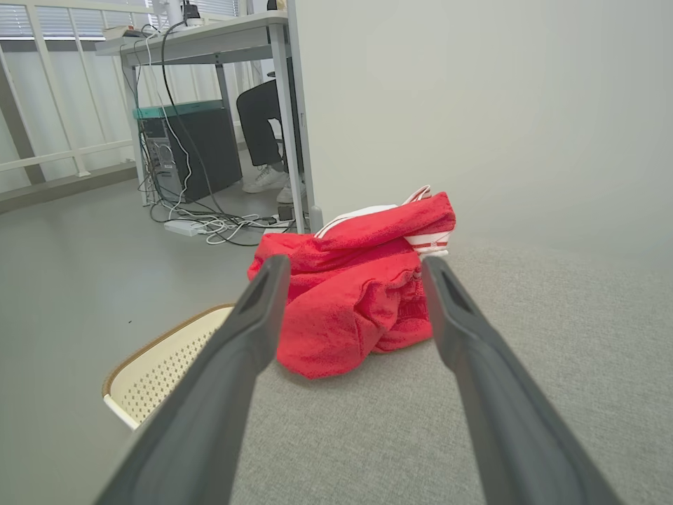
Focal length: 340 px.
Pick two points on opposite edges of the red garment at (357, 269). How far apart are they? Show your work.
Physical span ≈ 12.1 cm
Opposite edges: (343, 219), (382, 352)
Span in the image = √((382 - 343)² + (352 - 219)²) = 139 px
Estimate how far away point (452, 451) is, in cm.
21.6
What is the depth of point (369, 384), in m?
0.267
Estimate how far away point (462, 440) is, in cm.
22.1
